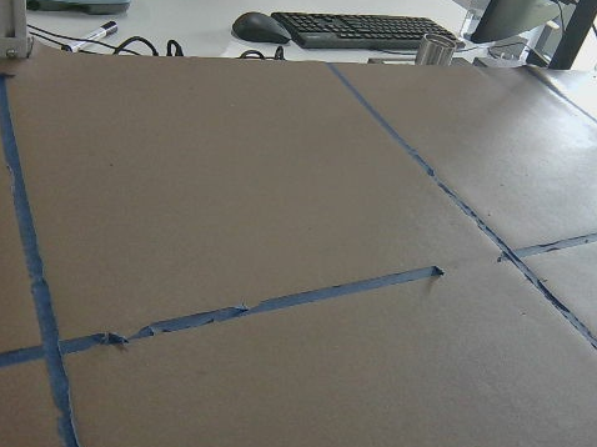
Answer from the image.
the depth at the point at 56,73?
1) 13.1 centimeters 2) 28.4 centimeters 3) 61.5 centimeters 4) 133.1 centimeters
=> 3
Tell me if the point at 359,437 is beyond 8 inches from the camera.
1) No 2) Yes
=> 2
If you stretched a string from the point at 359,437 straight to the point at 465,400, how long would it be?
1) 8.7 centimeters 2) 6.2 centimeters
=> 1
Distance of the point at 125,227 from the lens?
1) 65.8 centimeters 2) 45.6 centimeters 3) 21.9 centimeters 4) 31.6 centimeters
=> 2
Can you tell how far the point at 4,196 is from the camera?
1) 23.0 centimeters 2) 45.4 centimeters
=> 2
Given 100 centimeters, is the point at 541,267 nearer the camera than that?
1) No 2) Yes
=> 2
